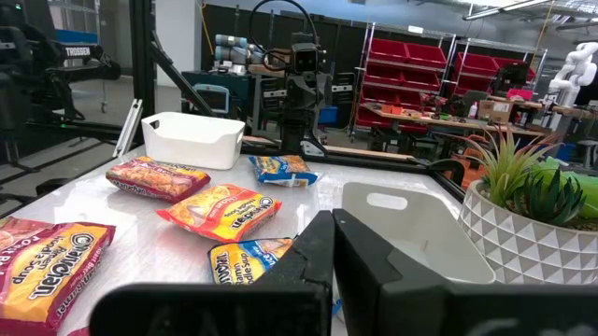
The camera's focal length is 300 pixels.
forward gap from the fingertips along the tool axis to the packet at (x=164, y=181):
33.3 centimeters.
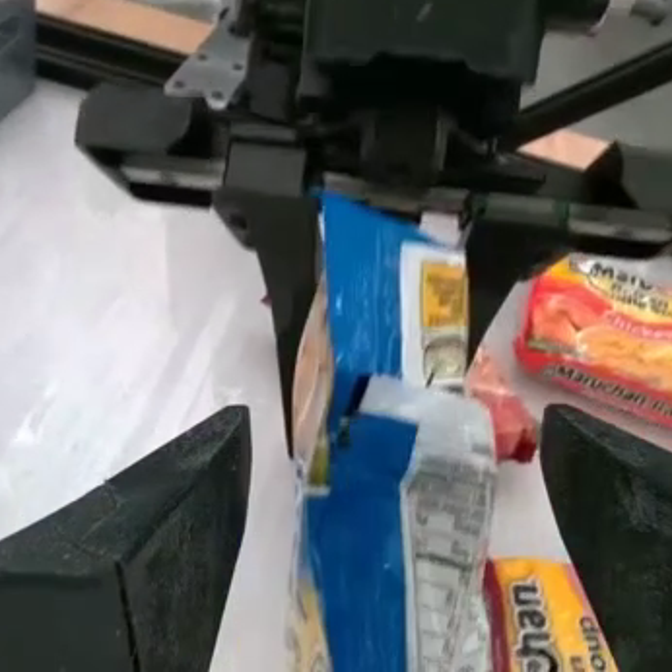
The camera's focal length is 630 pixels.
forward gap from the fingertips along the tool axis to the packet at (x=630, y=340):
25.7 centimeters.
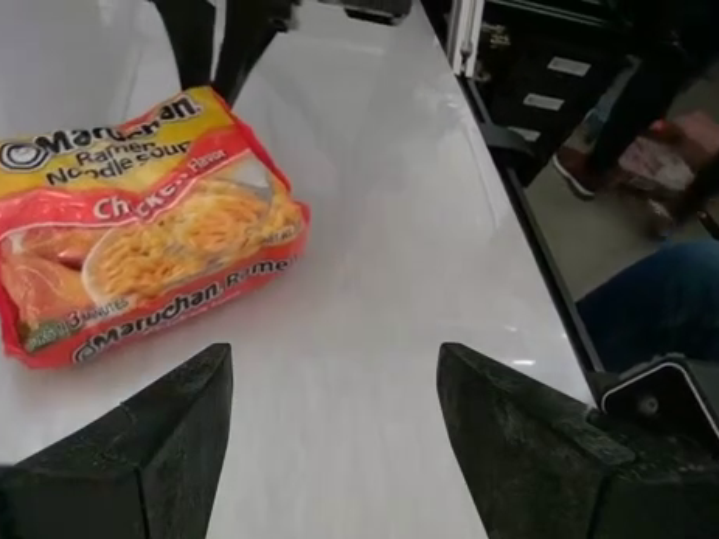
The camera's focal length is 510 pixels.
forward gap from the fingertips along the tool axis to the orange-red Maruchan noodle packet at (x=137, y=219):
9.8 centimeters.
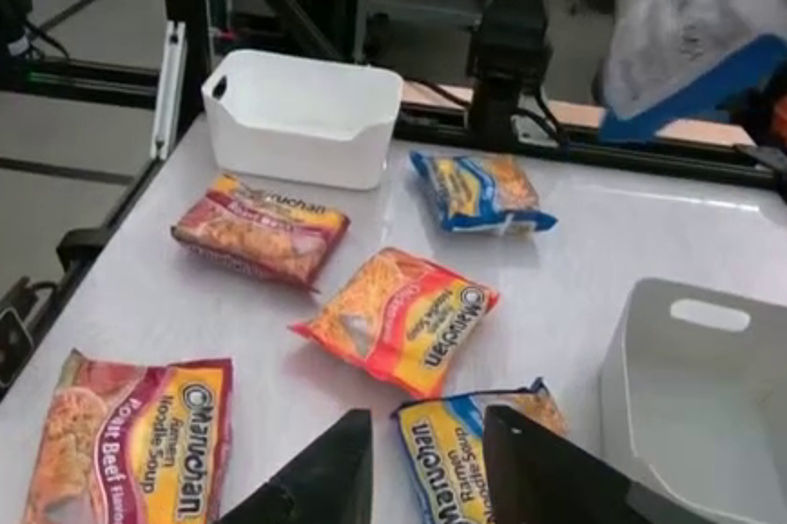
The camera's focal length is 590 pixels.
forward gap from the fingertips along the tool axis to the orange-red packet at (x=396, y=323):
32.0 centimeters.
